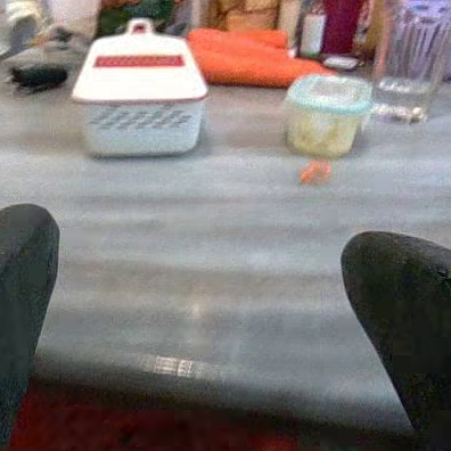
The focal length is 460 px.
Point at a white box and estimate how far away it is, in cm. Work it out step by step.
Position in the image: (139, 95)
Opposite edges: (73, 87), (207, 87)
Apparent size = 207 - 73 = 134 px
Real size ≈ 10.1 cm
Depth = focal length · real size / apparent size = 460 · 10.1 / 134 = 34.7 cm
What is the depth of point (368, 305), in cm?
9.5
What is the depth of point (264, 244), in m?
0.264
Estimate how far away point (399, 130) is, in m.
0.418
